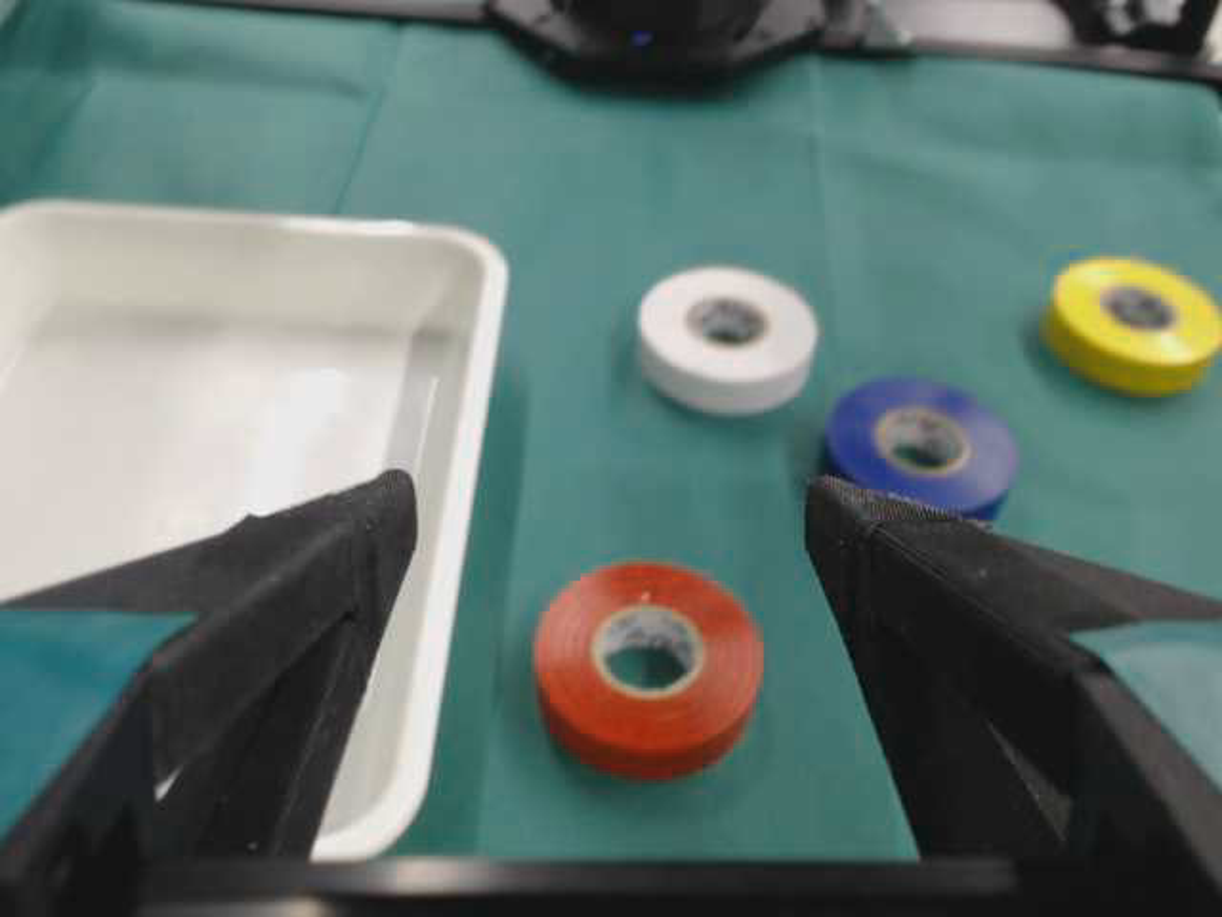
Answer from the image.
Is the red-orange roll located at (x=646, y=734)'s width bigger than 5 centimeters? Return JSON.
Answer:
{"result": true}
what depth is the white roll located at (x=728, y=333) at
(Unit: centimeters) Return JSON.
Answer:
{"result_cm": 52.7}
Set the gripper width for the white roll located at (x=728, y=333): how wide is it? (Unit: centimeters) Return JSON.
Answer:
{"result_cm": 7.5}
